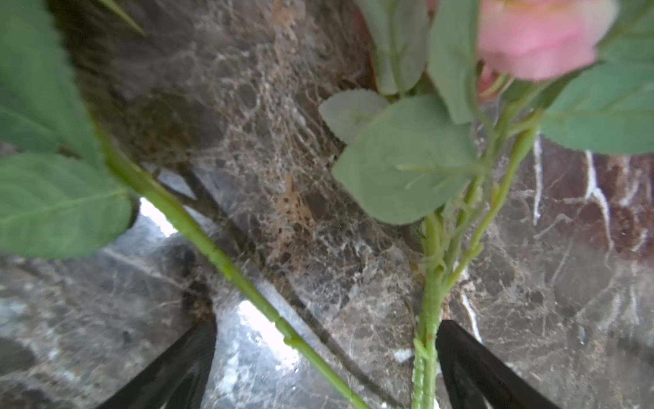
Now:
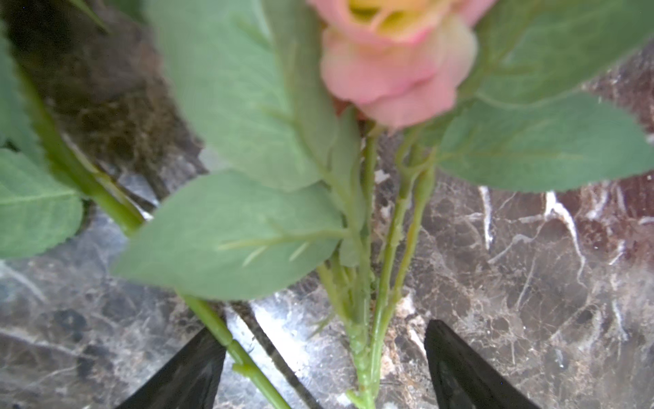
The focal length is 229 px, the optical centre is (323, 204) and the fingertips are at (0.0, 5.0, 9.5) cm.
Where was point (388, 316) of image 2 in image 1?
[450, 277]
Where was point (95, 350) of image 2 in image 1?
[199, 286]
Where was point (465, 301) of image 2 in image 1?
[510, 272]
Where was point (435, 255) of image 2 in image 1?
[492, 226]
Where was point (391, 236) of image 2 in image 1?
[470, 197]
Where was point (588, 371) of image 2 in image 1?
[603, 350]
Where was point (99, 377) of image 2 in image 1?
[199, 312]
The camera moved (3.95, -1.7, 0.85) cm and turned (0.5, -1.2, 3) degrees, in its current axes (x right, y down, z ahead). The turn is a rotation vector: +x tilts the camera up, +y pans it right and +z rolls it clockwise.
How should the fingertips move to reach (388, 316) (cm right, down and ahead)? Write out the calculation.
In image 1: (450, 277)
Lens distortion: small
Corrected for the turn = (450, 277) rotated by (-0.5, 1.2, -3) degrees = (460, 273)
Shift in x = 460 - 388 = 72 px
Pixels from centre = 460 - 323 = 137 px
Depth = (focal length * move right - pixels from centre * move ahead) / shift = (229 * 3.95 - 137 * 0.85) / 72 = (904.55 - 116.45) / 72 = 788.1 / 72 = 10.9 cm
Right of the camera ≈ 3.1 cm
Down from the camera ≈ 5.1 cm
Offset = (right, down, depth) - fingertips = (3.1, 5.1, 10.9) - (0.0, 5.0, 9.5) = (3.1, 0.1, 1.4) cm
Would the fingertips close on that exact spot? maybe
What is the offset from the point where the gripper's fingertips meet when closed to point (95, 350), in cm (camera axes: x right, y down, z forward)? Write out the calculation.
In image 1: (199, 286)
Lens distortion: small
Corrected for the turn = (199, 286) rotated by (-0.5, 1.2, -3) degrees = (209, 294)
Shift in x = 209 - 95 = 114 px
Pixels from centre = 209 - 323 = -114 px
Depth = (focal length * move right - pixels from centre * move ahead) / shift = (229 * 3.95 - (-114) * 0.85) / 114 = (904.55 - (-96.9)) / 114 = 1001.45 / 114 = 8.8 cm
Right of the camera ≈ -8.8 cm
Down from the camera ≈ 5.3 cm
Offset = (right, down, depth) - fingertips = (-8.8, 5.3, 8.8) - (0.0, 5.0, 9.5) = (-8.8, 0.3, -0.7) cm
Would the fingertips close on that exact spot? no
